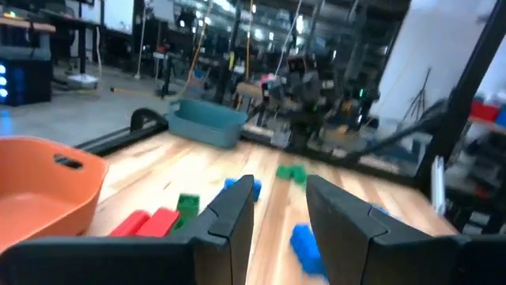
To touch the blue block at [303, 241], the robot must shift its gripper 54mm to the right, 186mm down and 186mm forward.
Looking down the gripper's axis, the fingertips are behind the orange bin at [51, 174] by 203mm.
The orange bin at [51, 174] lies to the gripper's left.
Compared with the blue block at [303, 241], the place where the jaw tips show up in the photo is higher.
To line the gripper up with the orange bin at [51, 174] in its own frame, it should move 279mm to the left and 95mm down.
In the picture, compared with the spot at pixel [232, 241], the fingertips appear higher.
